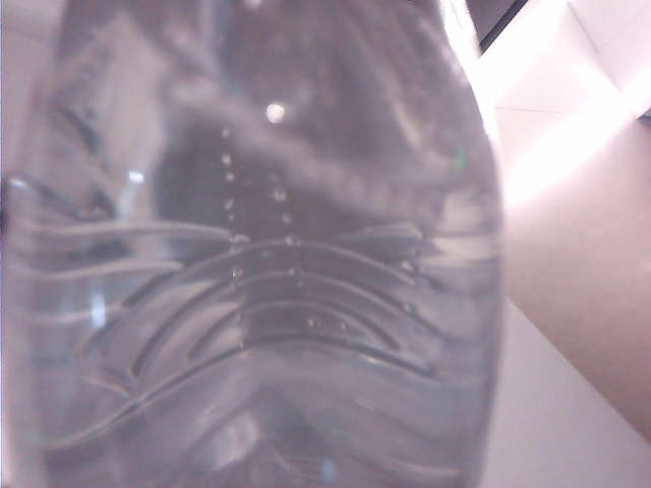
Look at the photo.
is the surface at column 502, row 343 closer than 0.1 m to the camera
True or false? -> False
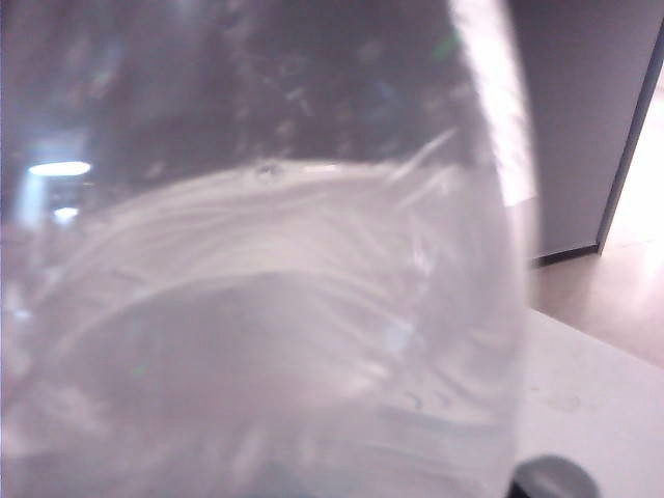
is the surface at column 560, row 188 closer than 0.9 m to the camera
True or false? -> False
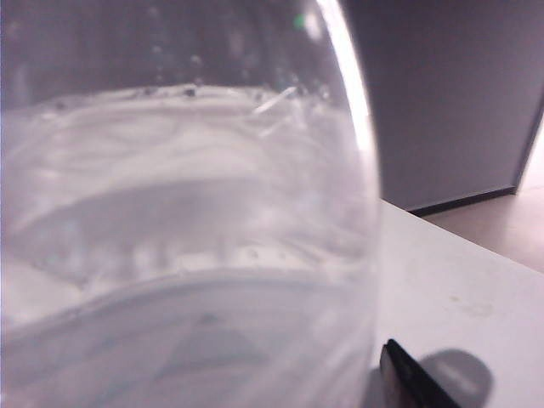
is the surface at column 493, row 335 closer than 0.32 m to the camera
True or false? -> True
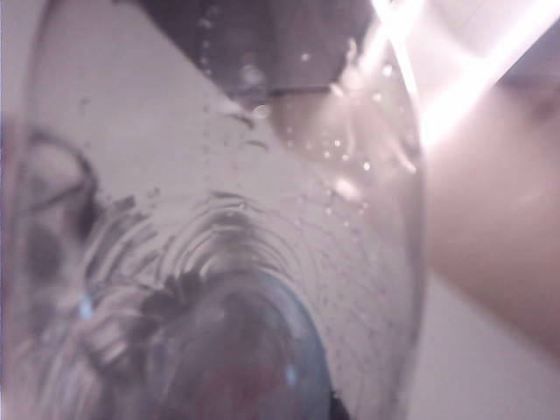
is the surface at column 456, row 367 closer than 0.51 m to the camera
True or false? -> True
